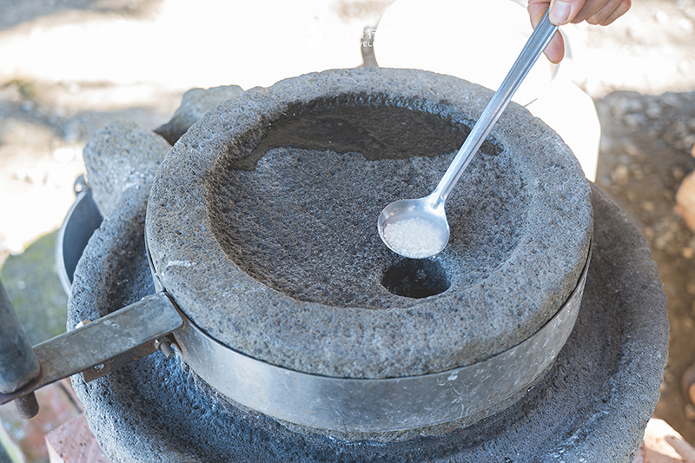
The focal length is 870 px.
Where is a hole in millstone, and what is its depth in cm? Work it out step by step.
Position in the image: (416, 278)
Opposite edges: (381, 279), (447, 278)
Size in pixels = √((447 − 381)² + (279 − 278)²) = 66 px
Real size ≈ 5.3 cm
Depth = focal length × real size / size in pixels = 870 × 5.3 / 66 = 69.9 cm
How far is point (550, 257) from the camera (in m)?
0.637
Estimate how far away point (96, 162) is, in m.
0.905
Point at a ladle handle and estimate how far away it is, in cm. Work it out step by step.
Position in the image: (496, 107)
Opposite edges: (435, 202), (550, 22)
Size in pixels = √((550 − 435)² + (202 − 22)²) = 214 px
Real size ≈ 16.8 cm
Depth = focal length × real size / size in pixels = 870 × 16.8 / 214 = 68.3 cm
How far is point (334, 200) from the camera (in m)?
0.727
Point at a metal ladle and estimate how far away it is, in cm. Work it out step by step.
Position in the image: (429, 211)
Opposite edges: (398, 253), (551, 23)
Size in pixels = √((551 − 398)² + (253 − 23)²) = 276 px
Real size ≈ 21.7 cm
Depth = focal length × real size / size in pixels = 870 × 21.7 / 276 = 68.4 cm
